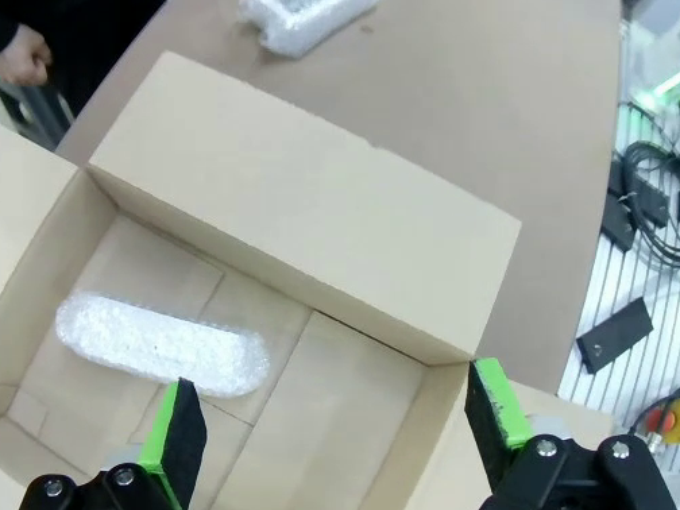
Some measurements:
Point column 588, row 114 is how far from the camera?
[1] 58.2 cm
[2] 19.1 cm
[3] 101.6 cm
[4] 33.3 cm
[1]
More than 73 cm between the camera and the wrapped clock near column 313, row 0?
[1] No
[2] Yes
[1]
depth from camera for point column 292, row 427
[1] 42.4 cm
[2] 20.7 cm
[1]
